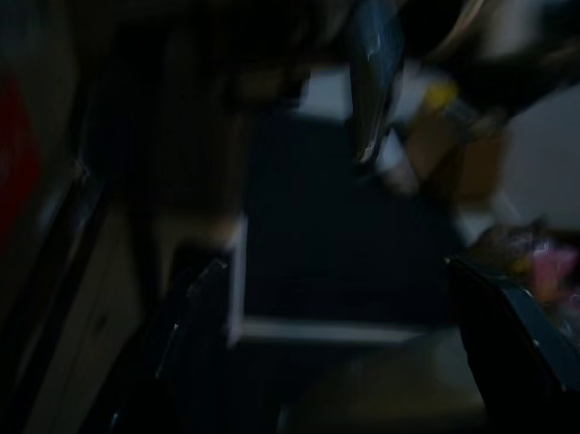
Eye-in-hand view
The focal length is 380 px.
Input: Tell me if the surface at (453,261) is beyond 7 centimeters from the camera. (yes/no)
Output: Yes.
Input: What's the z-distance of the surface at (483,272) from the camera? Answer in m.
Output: 0.089
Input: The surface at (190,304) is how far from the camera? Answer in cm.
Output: 7.9
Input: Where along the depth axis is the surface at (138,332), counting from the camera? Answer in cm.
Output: 7.3
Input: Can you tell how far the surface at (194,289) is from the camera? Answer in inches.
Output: 3.2
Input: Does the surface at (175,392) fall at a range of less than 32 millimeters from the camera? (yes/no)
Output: No.
